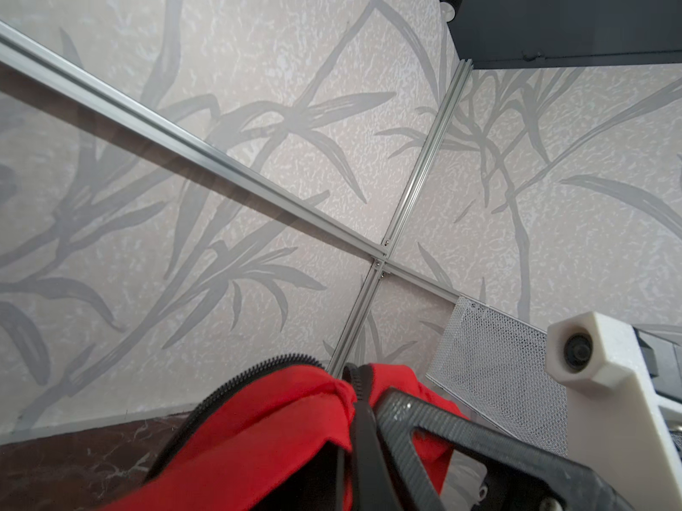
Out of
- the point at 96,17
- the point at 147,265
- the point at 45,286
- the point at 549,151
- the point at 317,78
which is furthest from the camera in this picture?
the point at 549,151

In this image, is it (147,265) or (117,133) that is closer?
(117,133)

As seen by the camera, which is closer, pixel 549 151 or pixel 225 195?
pixel 225 195

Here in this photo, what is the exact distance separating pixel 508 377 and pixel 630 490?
1.817 ft

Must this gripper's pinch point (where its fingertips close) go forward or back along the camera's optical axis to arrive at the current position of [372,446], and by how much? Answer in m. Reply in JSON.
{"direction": "back", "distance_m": 0.018}

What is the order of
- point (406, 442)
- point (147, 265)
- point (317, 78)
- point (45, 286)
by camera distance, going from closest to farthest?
point (406, 442), point (45, 286), point (147, 265), point (317, 78)

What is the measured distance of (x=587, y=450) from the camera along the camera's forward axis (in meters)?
0.13

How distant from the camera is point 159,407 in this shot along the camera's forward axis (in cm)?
50.3

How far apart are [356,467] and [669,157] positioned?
0.81 meters

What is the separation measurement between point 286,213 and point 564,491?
0.53 metres

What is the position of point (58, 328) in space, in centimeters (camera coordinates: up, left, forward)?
(-8.7, 35.9, 37.5)

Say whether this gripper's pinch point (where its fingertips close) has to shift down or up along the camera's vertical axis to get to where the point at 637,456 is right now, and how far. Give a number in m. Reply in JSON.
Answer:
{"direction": "down", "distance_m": 0.024}

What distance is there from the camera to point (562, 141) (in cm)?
64.3

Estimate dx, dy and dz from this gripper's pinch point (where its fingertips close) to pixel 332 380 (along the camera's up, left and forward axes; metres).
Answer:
(0.011, 0.005, 0.003)

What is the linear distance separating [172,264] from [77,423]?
0.24 meters

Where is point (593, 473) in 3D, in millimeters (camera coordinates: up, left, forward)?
(-70, -87, 97)

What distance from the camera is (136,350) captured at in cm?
45.1

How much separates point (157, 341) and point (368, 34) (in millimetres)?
648

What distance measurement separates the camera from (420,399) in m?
0.12

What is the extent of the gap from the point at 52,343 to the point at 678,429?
1.883 ft

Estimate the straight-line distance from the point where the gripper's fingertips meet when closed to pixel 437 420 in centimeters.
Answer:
4.1

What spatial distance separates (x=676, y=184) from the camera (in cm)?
51.6

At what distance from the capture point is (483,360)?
609 millimetres

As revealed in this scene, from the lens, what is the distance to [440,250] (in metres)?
0.76

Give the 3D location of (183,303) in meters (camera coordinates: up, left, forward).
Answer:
(-0.075, 0.259, 0.482)

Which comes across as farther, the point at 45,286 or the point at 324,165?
the point at 324,165

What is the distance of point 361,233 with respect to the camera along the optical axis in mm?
753
